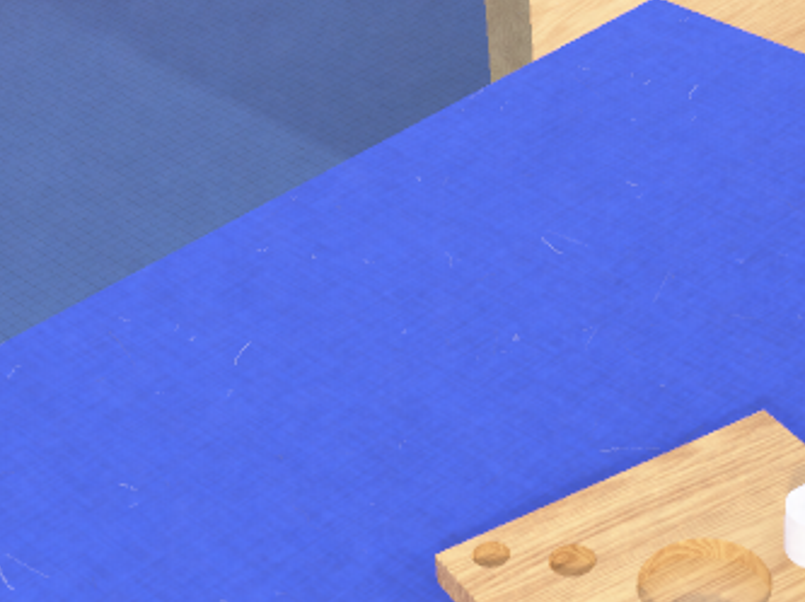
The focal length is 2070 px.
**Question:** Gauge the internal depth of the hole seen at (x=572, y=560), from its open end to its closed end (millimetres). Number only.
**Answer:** 8

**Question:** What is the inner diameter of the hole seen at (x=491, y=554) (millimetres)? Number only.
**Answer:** 15

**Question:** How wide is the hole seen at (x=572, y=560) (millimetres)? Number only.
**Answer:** 19

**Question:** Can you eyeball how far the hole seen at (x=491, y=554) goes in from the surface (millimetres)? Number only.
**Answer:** 6

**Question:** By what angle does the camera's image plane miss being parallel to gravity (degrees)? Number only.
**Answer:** 34

